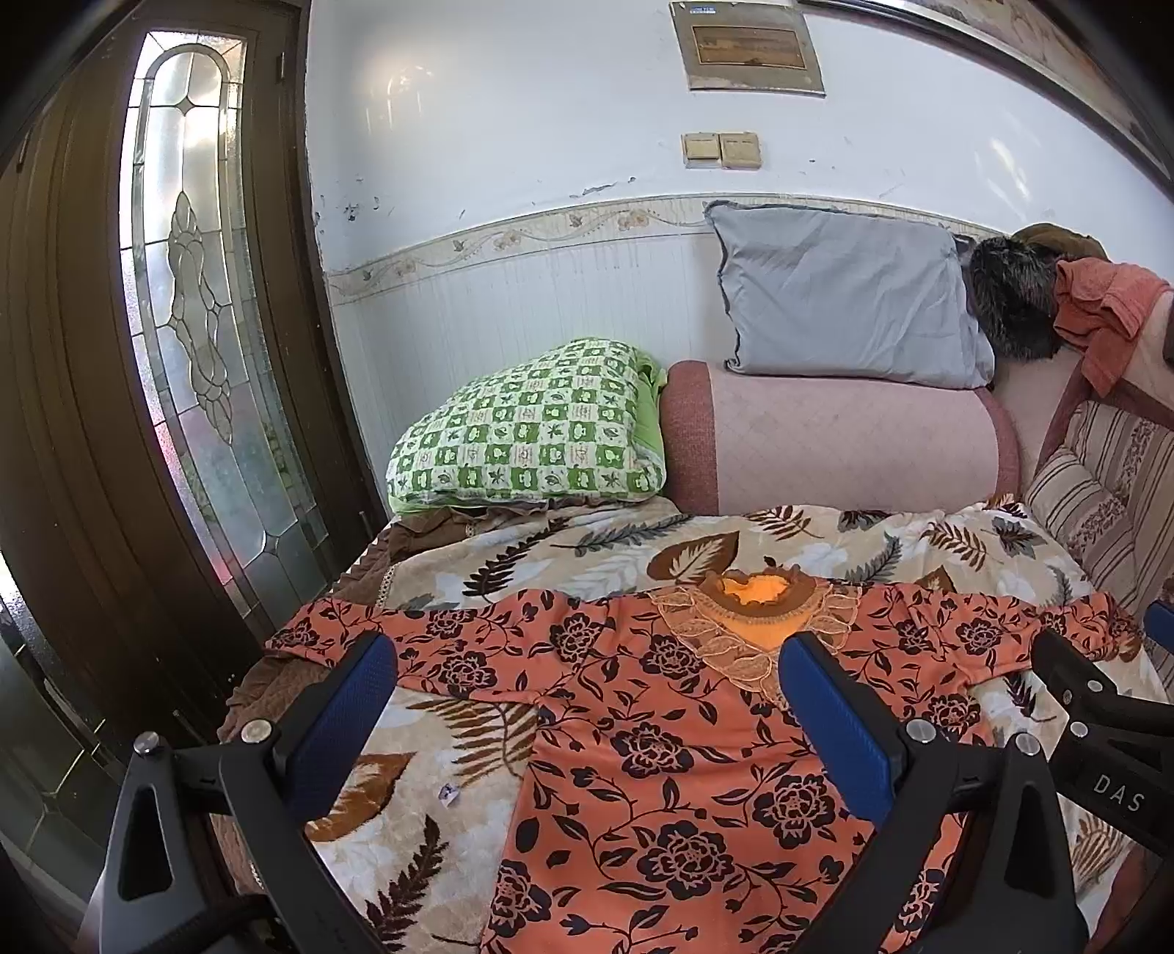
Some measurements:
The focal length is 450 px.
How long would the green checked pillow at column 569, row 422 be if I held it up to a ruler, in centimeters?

48.6 centimeters.

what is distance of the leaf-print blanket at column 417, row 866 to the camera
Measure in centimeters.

27.7 centimeters.

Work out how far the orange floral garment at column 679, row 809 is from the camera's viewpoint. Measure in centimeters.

31.2 centimeters.

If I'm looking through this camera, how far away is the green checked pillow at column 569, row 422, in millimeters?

741 millimeters.

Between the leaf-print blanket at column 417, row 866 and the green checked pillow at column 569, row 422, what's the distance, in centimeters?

65.8 centimeters.

